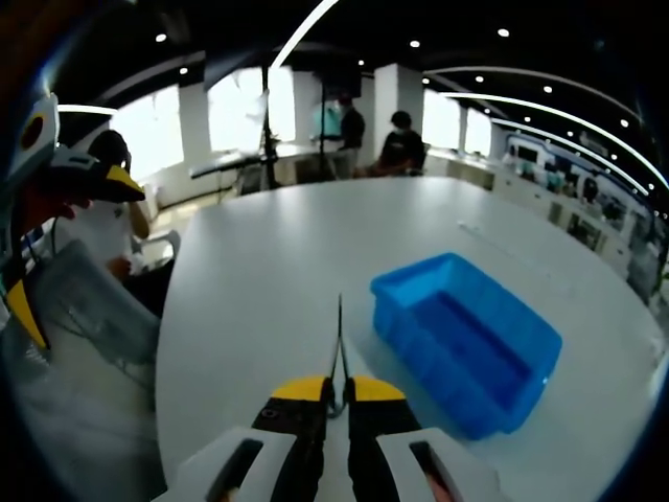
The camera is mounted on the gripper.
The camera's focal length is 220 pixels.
Of the two, the blue container seen at (418, 350) and the point at (442, 264), the farther is the point at (442, 264).
Measured in 3D, the distance from the blue container seen at (418, 350) to the point at (319, 283) is one hundred fifty-five millimetres.
Of the point at (365, 264) and the point at (232, 288), the shallower in depth is the point at (232, 288).
